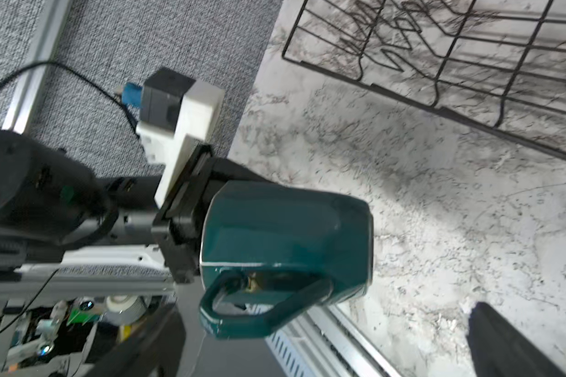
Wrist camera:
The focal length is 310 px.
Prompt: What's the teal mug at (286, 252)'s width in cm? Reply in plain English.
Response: Around 11.2 centimeters, I'd say.

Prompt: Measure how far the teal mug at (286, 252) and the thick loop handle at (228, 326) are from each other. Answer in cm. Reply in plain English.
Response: Close to 4.9 centimeters.

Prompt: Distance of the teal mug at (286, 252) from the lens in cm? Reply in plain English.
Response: It's about 19.4 centimeters away.

